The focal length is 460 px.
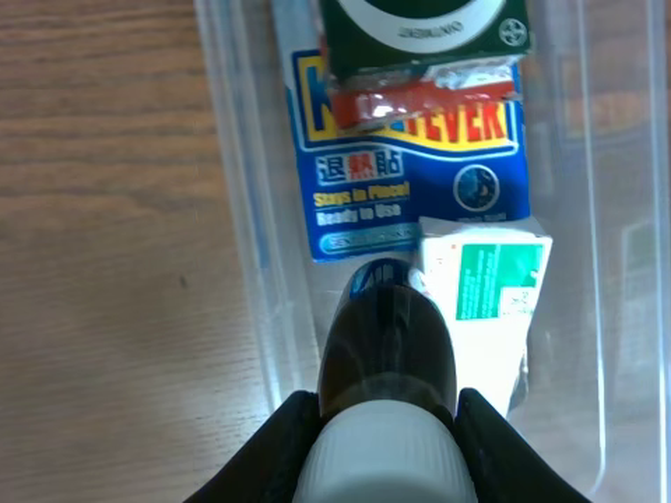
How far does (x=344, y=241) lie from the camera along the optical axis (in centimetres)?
20.1

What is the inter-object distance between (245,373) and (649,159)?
245 mm

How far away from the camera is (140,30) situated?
222 millimetres

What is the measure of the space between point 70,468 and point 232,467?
0.794 ft

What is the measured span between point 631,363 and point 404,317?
8.19 inches

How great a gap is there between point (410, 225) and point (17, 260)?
0.195 m

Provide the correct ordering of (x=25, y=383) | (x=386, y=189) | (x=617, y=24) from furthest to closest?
(x=25, y=383) > (x=617, y=24) > (x=386, y=189)

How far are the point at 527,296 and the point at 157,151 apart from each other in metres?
0.186

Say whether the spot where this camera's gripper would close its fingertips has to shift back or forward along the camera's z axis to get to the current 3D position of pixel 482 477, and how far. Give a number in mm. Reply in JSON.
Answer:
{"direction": "back", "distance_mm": 29}

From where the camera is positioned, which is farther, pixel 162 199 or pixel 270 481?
pixel 162 199

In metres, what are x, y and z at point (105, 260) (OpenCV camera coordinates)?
(-0.115, 0.005, 0.238)

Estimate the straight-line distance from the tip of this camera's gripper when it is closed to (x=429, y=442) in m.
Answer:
0.023

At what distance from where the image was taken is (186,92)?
22.6 centimetres

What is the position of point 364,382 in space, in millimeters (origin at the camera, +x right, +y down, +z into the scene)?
(6, 26, 91)

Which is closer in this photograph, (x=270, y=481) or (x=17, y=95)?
(x=270, y=481)

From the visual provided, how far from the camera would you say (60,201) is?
0.766 feet

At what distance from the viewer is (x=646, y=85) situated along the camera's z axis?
224 mm

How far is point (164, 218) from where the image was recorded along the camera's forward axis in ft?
0.770

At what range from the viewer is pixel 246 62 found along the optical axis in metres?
0.224

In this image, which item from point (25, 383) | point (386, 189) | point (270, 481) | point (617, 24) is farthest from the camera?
point (25, 383)

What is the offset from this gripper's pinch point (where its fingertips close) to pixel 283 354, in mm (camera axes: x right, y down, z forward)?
(-35, 20, 148)

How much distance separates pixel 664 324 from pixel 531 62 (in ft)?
0.543

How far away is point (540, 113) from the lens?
22.6 cm

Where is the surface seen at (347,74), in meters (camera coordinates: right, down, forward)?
(0.004, -0.054, 0.138)

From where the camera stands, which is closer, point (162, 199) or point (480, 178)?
point (480, 178)

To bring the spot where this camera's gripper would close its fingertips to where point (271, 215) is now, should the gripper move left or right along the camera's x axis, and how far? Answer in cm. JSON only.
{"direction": "left", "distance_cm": 3.9}

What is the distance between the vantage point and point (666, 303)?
0.240 metres
